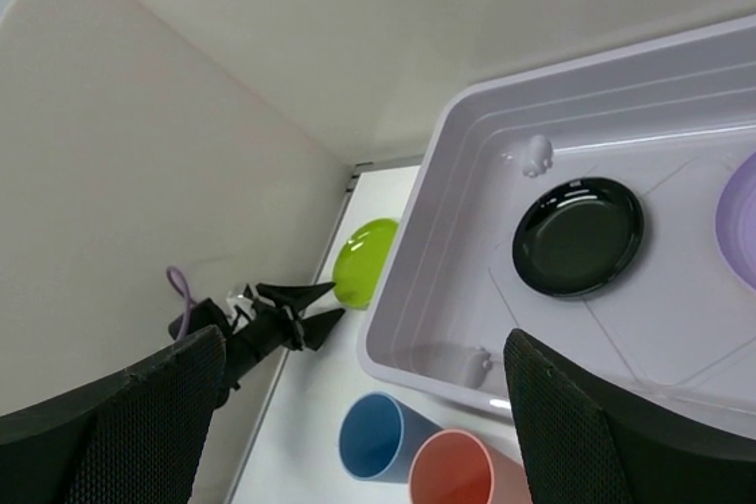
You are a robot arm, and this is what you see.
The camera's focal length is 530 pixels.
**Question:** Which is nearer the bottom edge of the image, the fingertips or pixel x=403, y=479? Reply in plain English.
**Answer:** Pixel x=403, y=479 is nearer the bottom of the image than the fingertips.

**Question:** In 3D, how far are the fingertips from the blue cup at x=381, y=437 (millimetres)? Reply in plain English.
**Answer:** 450 millimetres.

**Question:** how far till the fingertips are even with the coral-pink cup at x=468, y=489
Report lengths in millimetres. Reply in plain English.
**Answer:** Approx. 83 millimetres.

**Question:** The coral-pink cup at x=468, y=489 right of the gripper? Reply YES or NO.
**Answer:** YES.

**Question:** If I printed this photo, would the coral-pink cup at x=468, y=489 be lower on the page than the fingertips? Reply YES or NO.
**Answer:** YES.

